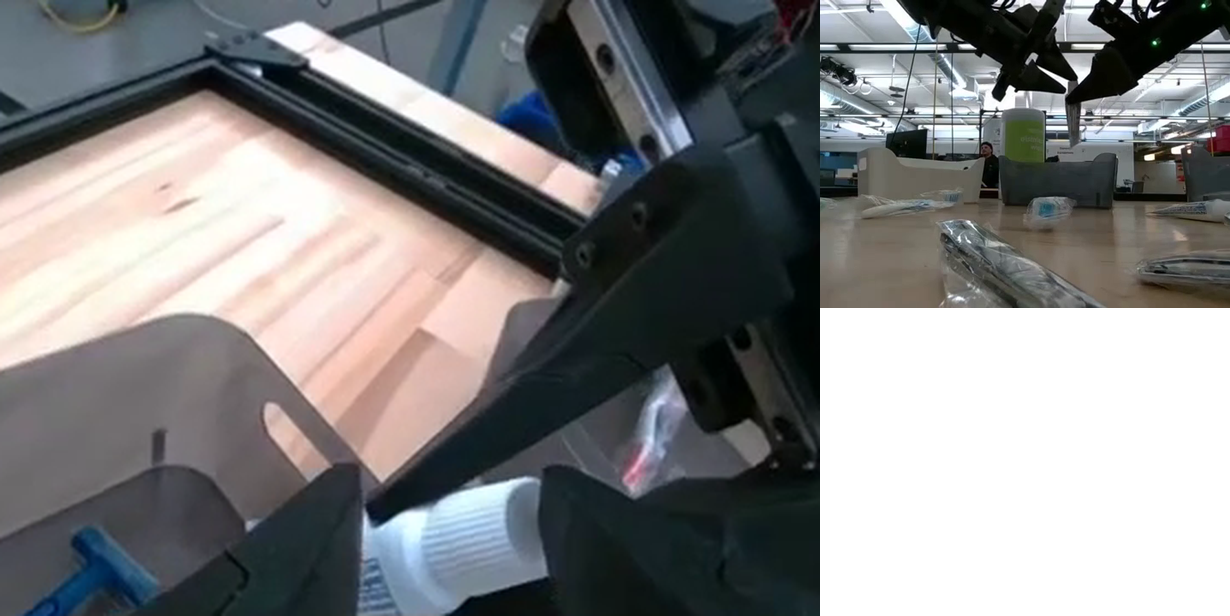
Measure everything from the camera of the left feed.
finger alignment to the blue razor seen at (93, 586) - 116 mm to the left and 100 mm down
